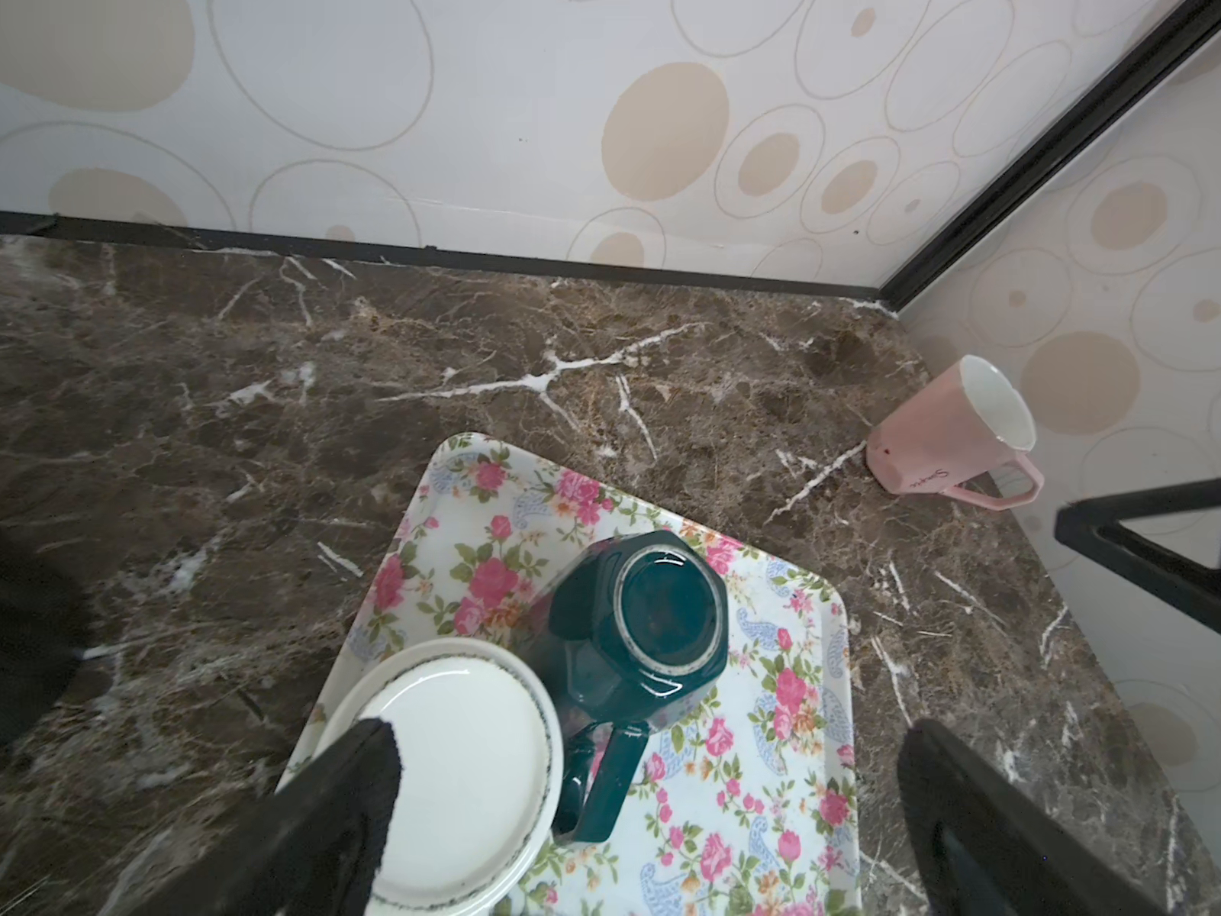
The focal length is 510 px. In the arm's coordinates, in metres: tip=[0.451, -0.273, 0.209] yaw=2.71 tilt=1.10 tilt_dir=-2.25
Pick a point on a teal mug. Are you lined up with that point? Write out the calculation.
Teal mug: at (626, 656)
Spot straight below the gripper: (507, 786)
Offset right in the image ≈ 0.029 m
Offset up in the image ≈ 0.037 m
Image right, in the arm's axes = (cos(yaw), sin(yaw)) = (cos(2.71), sin(2.71)) = (-0.908, 0.418)
Image up, in the arm's axes = (-sin(yaw), cos(yaw)) = (-0.418, -0.908)
Move = offset right · image right + offset up · image up = 0.029 · (-0.908, 0.418) + 0.037 · (-0.418, -0.908) = (-0.042, -0.021) m
New position = tip + move = (0.451, -0.273) + (-0.042, -0.021) = (0.409, -0.294) m
Distance to move = √((-0.042)² + (-0.021)²) = 0.047 m
Lined up (within 0.02 m)? 0.047 ≥ 0.02, so no
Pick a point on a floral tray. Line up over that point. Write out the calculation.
Floral tray: at (738, 822)
Spot straight below the gripper: (507, 786)
Offset right in the image ≈ 0.148 m
Offset up in the image ≈ -0.011 m
Image right, in the arm's axes = (cos(yaw), sin(yaw)) = (cos(2.71), sin(2.71)) = (-0.908, 0.418)
Image up, in the arm's axes = (-sin(yaw), cos(yaw)) = (-0.418, -0.908)
Move = offset right · image right + offset up · image up = 0.148 · (-0.908, 0.418) + (-0.011) · (-0.418, -0.908) = (-0.130, 0.072) m
New position = tip + move = (0.451, -0.273) + (-0.130, 0.072) = (0.321, -0.201) m
Distance to move = √((-0.130)² + 0.072²) = 0.149 m
Already lined up (within 0.02 m)? 0.149 ≥ 0.02, so no
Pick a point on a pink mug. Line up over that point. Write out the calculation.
Pink mug: at (961, 430)
Spot straight below the gripper: (507, 786)
Offset right in the image ≈ 0.314 m
Offset up in the image ≈ 0.223 m
Image right, in the arm's axes = (cos(yaw), sin(yaw)) = (cos(2.71), sin(2.71)) = (-0.908, 0.418)
Image up, in the arm's axes = (-sin(yaw), cos(yaw)) = (-0.418, -0.908)
Move = offset right · image right + offset up · image up = 0.314 · (-0.908, 0.418) + 0.223 · (-0.418, -0.908) = (-0.378, -0.071) m
New position = tip + move = (0.451, -0.273) + (-0.378, -0.071) = (0.073, -0.344) m
Distance to move = √((-0.378)² + (-0.071)²) = 0.385 m
Already lined up (within 0.02 m)? 0.385 ≥ 0.02, so no
